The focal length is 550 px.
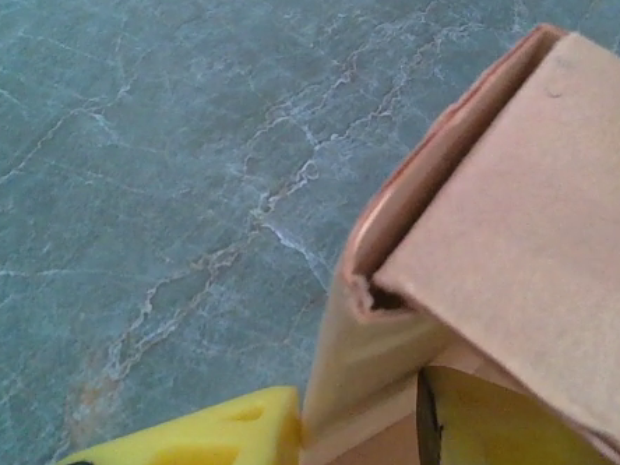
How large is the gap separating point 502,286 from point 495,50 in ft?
0.610

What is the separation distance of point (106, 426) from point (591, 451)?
0.333 ft

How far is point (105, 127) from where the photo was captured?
166 mm

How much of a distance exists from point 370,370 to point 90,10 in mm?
168

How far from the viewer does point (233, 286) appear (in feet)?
0.483

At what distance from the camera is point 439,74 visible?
20.0 centimetres

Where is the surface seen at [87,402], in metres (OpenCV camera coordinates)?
(-0.049, 0.038, 0.129)

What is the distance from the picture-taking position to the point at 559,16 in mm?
232

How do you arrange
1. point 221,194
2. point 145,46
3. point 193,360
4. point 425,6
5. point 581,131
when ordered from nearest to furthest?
point 581,131 < point 193,360 < point 221,194 < point 145,46 < point 425,6

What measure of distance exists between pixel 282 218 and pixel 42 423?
75 mm

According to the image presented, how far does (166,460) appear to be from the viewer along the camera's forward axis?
0.245 ft

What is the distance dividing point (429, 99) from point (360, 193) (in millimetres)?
51

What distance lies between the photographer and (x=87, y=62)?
0.177 metres

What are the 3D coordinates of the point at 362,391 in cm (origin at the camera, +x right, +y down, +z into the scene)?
(0.9, 2.5, 8.9)

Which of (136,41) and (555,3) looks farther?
(555,3)

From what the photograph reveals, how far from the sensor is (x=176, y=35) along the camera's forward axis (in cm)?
18.9

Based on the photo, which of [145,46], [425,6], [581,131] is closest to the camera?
[581,131]

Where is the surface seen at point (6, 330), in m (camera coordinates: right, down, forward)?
(-0.070, 0.022, 0.134)

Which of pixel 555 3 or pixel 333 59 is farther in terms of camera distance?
pixel 555 3

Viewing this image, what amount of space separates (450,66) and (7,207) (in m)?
0.155

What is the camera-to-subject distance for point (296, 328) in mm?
144

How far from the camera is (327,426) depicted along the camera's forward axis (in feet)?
0.327

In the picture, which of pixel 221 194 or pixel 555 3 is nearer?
pixel 221 194
